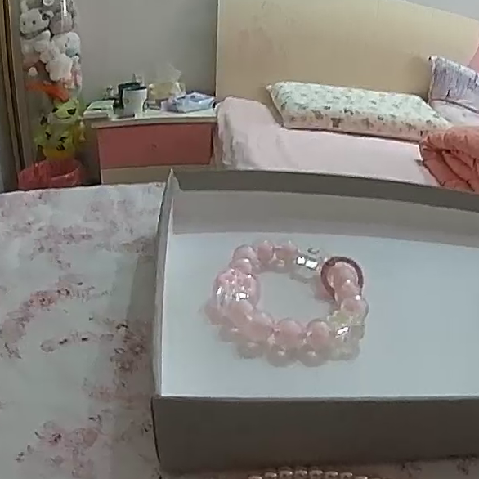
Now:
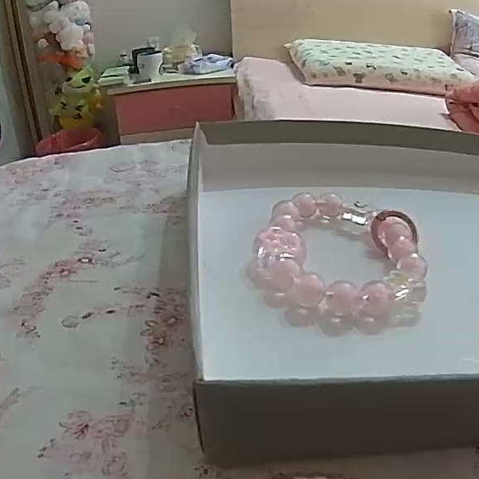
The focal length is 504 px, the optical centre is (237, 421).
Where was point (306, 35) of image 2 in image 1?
[287, 78]
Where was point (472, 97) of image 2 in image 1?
[444, 144]
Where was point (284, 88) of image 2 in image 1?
[262, 130]
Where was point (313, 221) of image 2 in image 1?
[270, 264]
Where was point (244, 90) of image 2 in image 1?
[224, 130]
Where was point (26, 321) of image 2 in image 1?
[8, 343]
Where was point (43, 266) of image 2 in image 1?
[25, 295]
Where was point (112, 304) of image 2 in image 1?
[86, 332]
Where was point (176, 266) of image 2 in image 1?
[144, 301]
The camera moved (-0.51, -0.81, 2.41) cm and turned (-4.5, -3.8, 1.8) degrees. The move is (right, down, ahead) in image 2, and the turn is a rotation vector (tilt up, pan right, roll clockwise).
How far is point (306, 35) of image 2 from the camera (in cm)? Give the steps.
Match in image 1: (287, 78)
Lens distortion: too large to triangulate
Estimated depth ≈ 156.1 cm
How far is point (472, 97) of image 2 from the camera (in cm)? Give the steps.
Match in image 1: (444, 144)
Lens distortion: too large to triangulate
Estimated depth ≈ 109.8 cm
